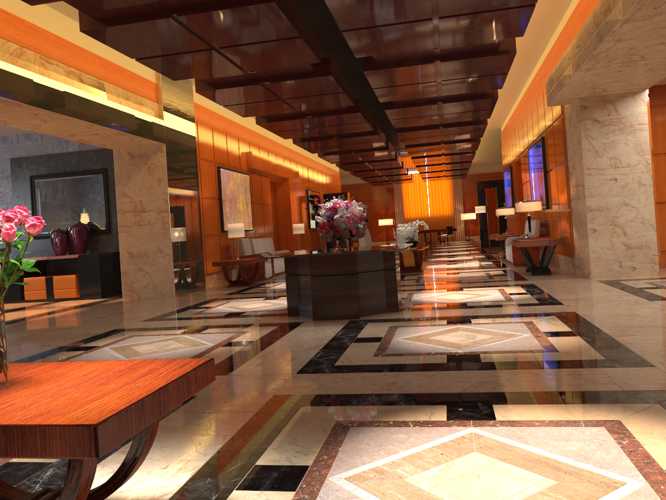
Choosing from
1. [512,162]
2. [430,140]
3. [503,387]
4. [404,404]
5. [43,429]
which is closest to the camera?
[43,429]

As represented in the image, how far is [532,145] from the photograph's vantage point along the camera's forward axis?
12704mm

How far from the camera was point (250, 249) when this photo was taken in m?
13.1

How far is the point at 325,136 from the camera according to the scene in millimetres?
14470

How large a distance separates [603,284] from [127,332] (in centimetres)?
616

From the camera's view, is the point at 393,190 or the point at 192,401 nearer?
the point at 192,401

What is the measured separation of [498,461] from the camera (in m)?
2.30

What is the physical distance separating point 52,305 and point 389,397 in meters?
8.89

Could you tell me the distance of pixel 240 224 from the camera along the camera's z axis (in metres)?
11.6

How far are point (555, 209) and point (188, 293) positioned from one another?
7073 millimetres

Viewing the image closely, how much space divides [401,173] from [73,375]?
23255mm

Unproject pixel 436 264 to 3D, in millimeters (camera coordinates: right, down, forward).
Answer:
(2530, 925, 14144)

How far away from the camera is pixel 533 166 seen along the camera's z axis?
1278 centimetres

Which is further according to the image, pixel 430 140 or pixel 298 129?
pixel 430 140

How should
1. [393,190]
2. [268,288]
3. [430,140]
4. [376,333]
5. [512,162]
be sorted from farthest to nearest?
[393,190] > [512,162] > [430,140] > [268,288] > [376,333]

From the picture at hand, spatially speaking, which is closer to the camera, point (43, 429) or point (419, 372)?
point (43, 429)

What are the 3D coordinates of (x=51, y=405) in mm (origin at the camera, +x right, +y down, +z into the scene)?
(-779, 494, 1592)

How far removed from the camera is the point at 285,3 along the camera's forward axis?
6156 millimetres

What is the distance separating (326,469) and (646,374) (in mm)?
2158

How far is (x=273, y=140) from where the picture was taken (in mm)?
17339

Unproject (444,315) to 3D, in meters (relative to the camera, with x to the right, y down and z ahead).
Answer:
(1.19, 0.94, 6.12)

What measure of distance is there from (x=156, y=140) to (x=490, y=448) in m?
8.76

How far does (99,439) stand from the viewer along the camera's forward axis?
4.59ft
